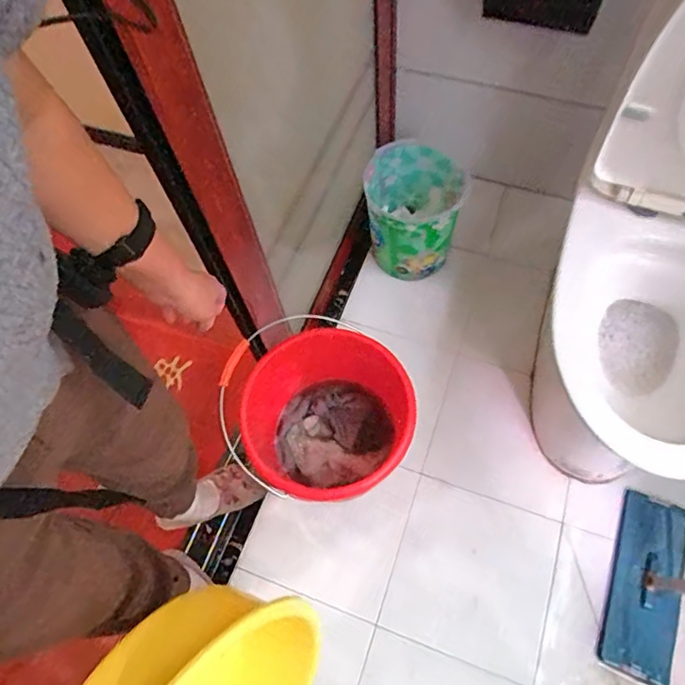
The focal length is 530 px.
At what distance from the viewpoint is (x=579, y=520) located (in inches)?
43.60

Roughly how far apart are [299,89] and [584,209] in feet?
2.019

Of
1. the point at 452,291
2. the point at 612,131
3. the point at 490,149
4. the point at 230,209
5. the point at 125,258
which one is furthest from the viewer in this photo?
the point at 490,149

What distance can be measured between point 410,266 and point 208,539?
0.757 meters

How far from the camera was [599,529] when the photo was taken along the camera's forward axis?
1.094 metres

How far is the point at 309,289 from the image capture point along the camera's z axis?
4.465ft

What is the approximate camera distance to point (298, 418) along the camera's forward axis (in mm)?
1123

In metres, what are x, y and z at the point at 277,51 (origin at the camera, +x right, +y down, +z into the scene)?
(-0.127, -0.575, 1.022)

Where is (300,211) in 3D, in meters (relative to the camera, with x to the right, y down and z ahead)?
(-0.102, -0.323, 1.291)

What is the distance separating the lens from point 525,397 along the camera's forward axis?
121.7cm

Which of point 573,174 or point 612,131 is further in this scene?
point 573,174

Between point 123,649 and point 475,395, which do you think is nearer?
point 123,649

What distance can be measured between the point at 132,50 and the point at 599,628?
3.932ft

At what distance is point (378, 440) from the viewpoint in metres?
1.079

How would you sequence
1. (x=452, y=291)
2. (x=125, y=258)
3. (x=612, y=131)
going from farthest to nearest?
(x=452, y=291), (x=612, y=131), (x=125, y=258)

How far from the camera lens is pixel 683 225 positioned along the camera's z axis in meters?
0.925

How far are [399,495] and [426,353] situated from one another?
0.342m

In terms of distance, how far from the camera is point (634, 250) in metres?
0.985

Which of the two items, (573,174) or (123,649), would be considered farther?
(573,174)

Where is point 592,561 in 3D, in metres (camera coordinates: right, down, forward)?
(0.505, 0.441, 1.073)

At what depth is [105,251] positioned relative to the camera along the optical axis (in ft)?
1.586

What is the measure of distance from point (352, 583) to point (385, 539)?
107 millimetres

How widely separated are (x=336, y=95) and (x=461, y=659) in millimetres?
1106
